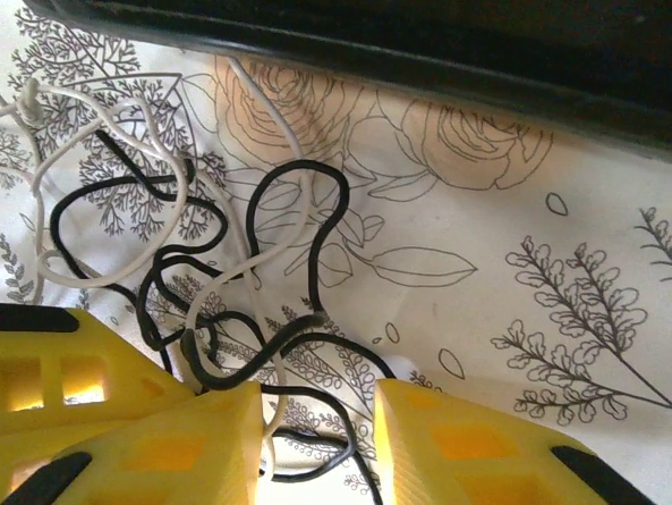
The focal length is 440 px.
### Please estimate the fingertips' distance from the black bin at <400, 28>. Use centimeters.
7 centimetres.

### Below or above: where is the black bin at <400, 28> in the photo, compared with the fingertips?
Above.

